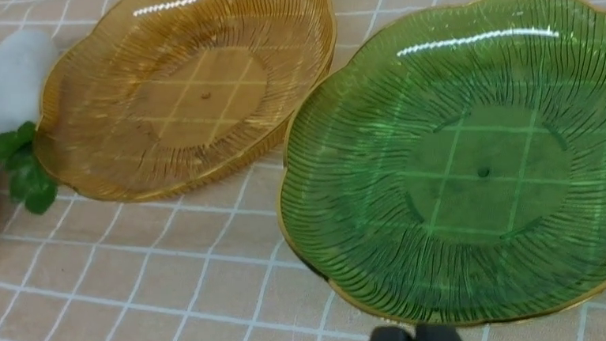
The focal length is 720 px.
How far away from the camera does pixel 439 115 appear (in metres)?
0.476

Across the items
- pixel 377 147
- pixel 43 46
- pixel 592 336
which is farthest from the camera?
pixel 43 46

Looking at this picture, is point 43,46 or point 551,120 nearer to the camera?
point 551,120

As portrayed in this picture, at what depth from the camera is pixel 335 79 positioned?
1.600 ft

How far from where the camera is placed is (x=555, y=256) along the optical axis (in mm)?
380

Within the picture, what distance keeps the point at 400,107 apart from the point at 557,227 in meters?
0.146

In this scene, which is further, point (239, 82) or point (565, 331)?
point (239, 82)

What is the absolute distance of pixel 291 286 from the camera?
0.439 metres

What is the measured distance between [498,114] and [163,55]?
30.5 centimetres

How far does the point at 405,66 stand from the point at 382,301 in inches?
7.08

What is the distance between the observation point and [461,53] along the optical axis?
481 mm

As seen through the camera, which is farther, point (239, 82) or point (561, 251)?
point (239, 82)

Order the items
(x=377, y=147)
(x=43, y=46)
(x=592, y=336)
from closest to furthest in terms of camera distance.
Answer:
(x=592, y=336)
(x=377, y=147)
(x=43, y=46)

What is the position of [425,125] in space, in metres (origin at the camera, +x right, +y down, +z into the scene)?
(0.082, -0.030, 0.475)

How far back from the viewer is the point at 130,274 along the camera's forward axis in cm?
49.9

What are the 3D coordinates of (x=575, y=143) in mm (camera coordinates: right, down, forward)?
(165, -17, 420)

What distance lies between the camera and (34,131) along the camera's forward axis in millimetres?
579

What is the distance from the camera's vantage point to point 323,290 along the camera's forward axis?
429 mm

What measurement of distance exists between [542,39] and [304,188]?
18.3cm

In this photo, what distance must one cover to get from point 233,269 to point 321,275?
0.289ft

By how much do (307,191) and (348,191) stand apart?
0.095 feet

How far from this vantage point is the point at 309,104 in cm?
47.7

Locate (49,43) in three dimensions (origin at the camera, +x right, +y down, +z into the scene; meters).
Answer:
(-0.220, -0.110, 0.668)
